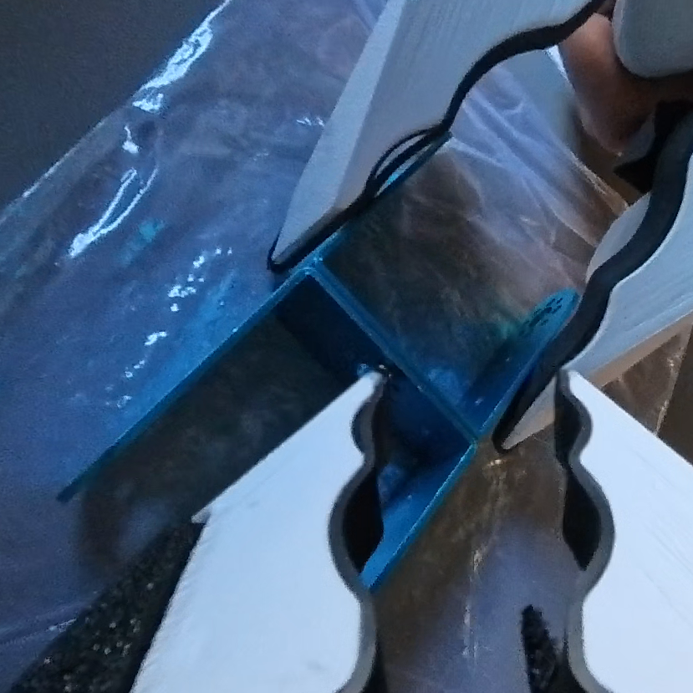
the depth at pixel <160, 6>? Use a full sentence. The z-distance from the camera to pixel <160, 6> is 18.5 cm.
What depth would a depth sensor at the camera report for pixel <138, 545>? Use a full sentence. In camera coordinates, pixel <138, 545> has a depth of 14.5 cm.
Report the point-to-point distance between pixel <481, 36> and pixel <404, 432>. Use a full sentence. A straight line from pixel <481, 36> to pixel <404, 432> would be 8.9 cm long.
